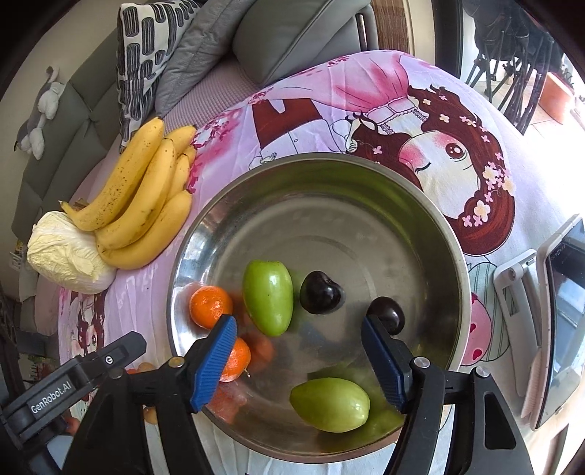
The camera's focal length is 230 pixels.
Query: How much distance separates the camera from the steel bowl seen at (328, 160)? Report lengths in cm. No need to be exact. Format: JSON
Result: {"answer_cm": 16}
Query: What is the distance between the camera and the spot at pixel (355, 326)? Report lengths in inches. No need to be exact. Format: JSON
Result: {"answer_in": 6}
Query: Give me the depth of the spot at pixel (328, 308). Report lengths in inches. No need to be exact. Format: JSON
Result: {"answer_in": 6}
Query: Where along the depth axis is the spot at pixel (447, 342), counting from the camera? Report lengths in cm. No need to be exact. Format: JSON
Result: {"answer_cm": 11}
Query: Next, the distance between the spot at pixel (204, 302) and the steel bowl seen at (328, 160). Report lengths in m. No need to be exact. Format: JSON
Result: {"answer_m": 0.15}
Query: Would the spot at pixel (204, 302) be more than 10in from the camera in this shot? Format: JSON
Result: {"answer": false}
